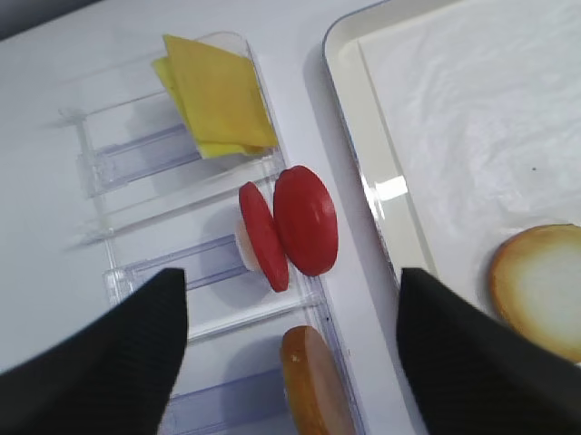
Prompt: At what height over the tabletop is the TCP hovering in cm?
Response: around 25.1 centimetres

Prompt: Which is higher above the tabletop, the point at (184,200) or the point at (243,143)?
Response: the point at (243,143)

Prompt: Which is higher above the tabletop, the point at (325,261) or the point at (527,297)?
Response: the point at (325,261)

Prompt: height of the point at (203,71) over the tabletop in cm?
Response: around 6.7 centimetres

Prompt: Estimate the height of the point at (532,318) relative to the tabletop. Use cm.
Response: around 1.8 centimetres

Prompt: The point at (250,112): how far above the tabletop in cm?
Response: around 3.2 centimetres

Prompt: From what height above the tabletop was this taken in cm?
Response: around 37.3 centimetres

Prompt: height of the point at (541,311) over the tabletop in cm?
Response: around 1.8 centimetres

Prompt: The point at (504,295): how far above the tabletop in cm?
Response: around 1.8 centimetres

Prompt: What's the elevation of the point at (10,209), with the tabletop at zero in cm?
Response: around 0.0 centimetres

